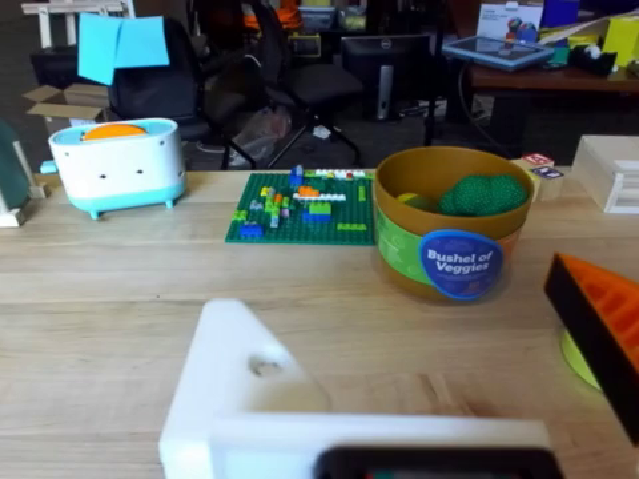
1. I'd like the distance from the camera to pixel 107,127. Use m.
about 0.57 m
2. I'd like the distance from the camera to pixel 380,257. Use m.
about 0.51 m
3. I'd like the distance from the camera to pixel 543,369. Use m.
about 0.38 m
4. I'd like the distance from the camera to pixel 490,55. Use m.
about 1.50 m
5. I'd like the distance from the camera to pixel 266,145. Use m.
about 2.74 m
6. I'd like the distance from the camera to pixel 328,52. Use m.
about 3.36 m
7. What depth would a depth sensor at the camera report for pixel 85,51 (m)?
about 1.83 m
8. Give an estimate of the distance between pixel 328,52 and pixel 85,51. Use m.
about 1.89 m
